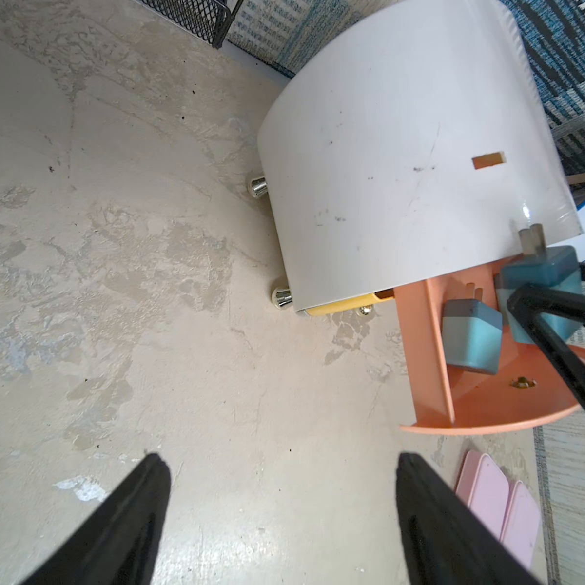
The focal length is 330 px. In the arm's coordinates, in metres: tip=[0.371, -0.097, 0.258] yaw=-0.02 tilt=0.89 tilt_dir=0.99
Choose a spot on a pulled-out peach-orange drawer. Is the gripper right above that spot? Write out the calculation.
Pulled-out peach-orange drawer: pixel (520, 409)
Going straight down, the gripper lands at: (138, 407)
Error right in the picture ≈ 0.192 m
Error up in the picture ≈ 0.004 m
Picture right, in the arm's axes = (cos(yaw), sin(yaw)) = (cos(-0.02), sin(-0.02)) = (1.000, -0.020)
Picture up, in the arm's axes = (-sin(yaw), cos(yaw)) = (0.020, 1.000)
Move = error right × picture right + error up × picture up = 0.192 × (1.000, -0.020) + 0.004 × (0.020, 1.000) = (0.192, 0.000) m
Goal = tip + move = (0.371, -0.097) + (0.192, 0.000) = (0.563, -0.097) m
Length of the move = √(0.192² + 0.000²) = 0.192 m
Lined up (within 0.02 m)? 0.192 ≥ 0.02, so no
